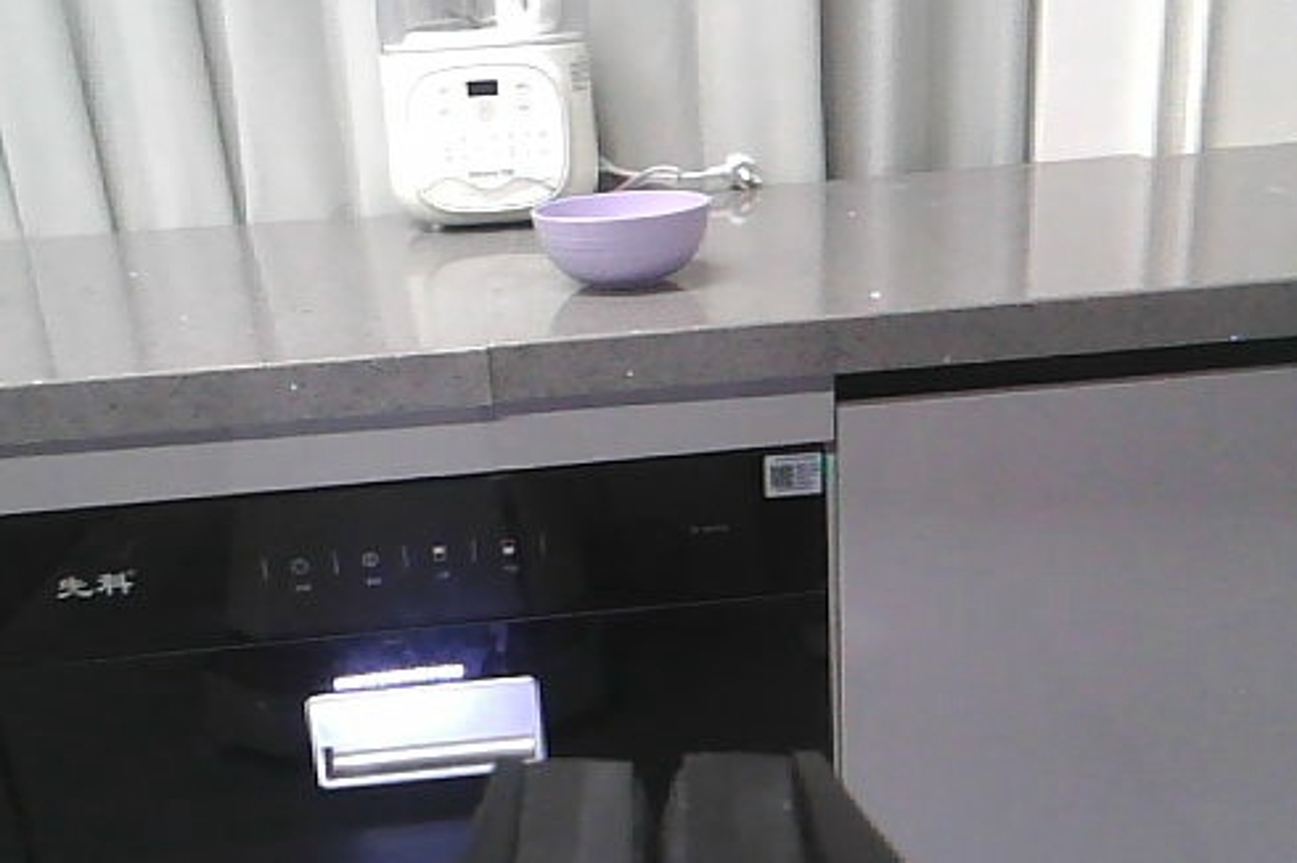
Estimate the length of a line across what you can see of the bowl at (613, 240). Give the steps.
Real size ≈ 11.9 cm
Edge pixels: (540, 245), (703, 234)
Size in pixels = sqrt((703 - 540)^2 + (245 - 234)^2) = 163 px
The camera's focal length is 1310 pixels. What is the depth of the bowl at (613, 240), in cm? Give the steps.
Depth = focal length * real size / size in pixels = 1310 * 11.9 / 163 = 95.6 cm
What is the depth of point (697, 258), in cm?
106.8
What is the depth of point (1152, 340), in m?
0.87
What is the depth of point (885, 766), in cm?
98.7
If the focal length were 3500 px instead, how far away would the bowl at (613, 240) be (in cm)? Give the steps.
Depth = focal length * real size / size in pixels = 3500 * 11.9 / 163 = 255.5 cm
